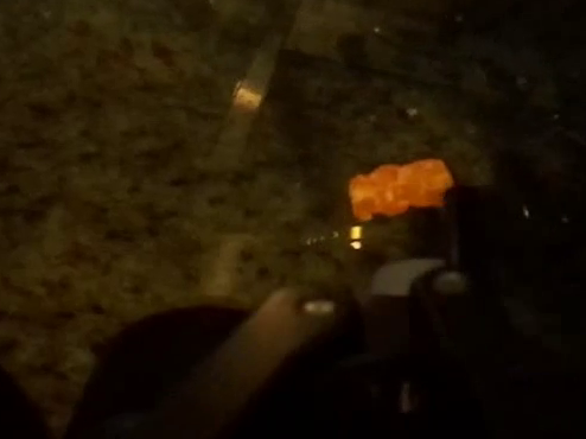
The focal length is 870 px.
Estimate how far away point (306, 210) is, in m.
0.242
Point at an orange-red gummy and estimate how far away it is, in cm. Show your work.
Pixel: (395, 188)
Endpoints: (350, 197), (453, 179)
Apparent size = √((453 - 350)² + (197 - 179)²) = 105 px
True size ≈ 2.8 cm
Distance = focal length · true size / apparent size = 870 · 2.8 / 105 = 23.2 cm
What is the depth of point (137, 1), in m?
0.214
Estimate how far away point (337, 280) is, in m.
0.252
